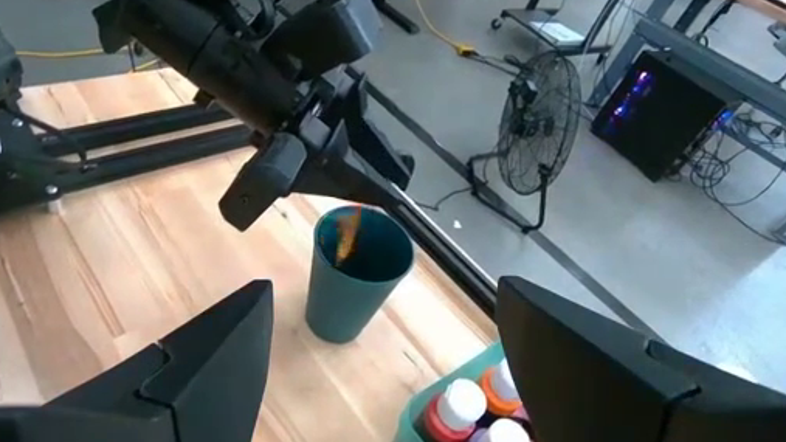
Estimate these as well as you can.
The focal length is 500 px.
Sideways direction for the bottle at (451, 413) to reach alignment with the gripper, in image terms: left.
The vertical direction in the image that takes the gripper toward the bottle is down.
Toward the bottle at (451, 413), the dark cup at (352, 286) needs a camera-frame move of 2 inches right, 3 inches down and 2 inches back.
